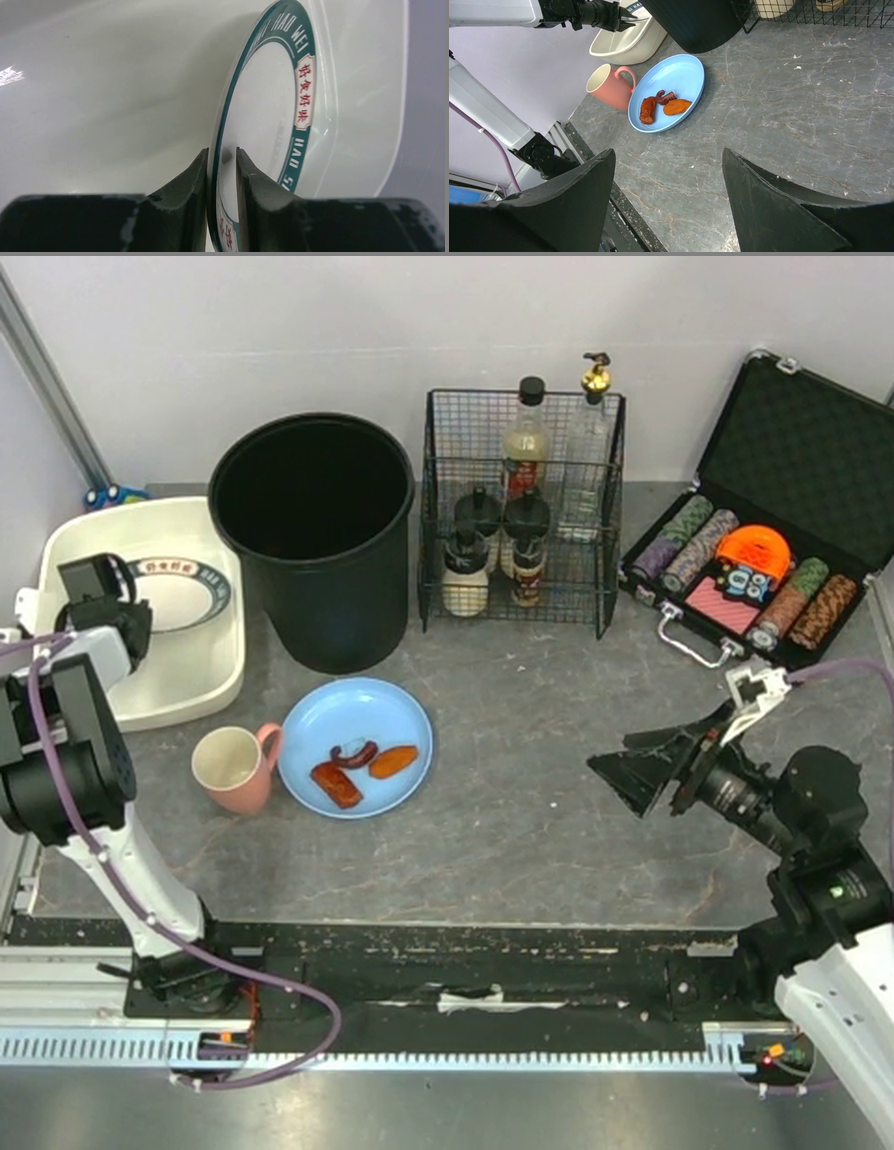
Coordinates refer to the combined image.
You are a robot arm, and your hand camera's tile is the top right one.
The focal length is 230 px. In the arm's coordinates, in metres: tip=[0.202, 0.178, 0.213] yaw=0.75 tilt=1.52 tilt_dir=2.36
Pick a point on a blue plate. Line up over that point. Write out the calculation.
Blue plate: pixel (680, 73)
Where the gripper would land: (760, 217)
Offset right in the image ≈ -0.103 m
Offset up in the image ≈ 0.325 m
Image right, in the arm's axes = (cos(yaw), sin(yaw)) = (cos(0.75), sin(0.75)) = (0.732, 0.682)
Image up, in the arm's axes = (-sin(yaw), cos(yaw)) = (-0.682, 0.732)
Move = offset right × image right + offset up × image up = -0.103 × (0.732, 0.682) + 0.325 × (-0.682, 0.732) = (-0.297, 0.168) m
Target = tip + move = (0.202, 0.178) + (-0.297, 0.168) = (-0.095, 0.346) m
Distance to move = √((-0.297)² + 0.168²) = 0.341 m
Lined up before moving (within 0.02 m)? 0.341 ≥ 0.02, so no
